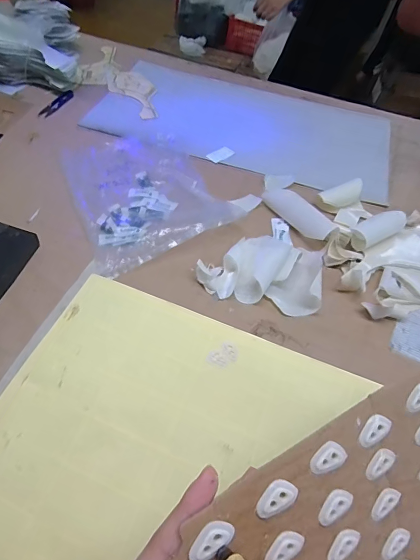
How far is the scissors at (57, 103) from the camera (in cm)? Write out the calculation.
Edges: (40, 116), (71, 90)
Real span parallel to the image plane: about 8.3 cm
Span in the image = sqrt((71 - 40)^2 + (116 - 90)^2) = 40 px
Focal length: about 370 px
Distance from the camera = focal length * real span / span in the image = 370 * 8.3 / 40 = 76.8 cm
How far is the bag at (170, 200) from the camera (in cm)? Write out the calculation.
Edges: (93, 247), (254, 197)
Real span parallel to the image plane: about 26.9 cm
Span in the image = sqrt((254 - 93)^2 + (247 - 197)^2) = 169 px
Distance from the camera = focal length * real span / span in the image = 370 * 26.9 / 169 = 58.9 cm
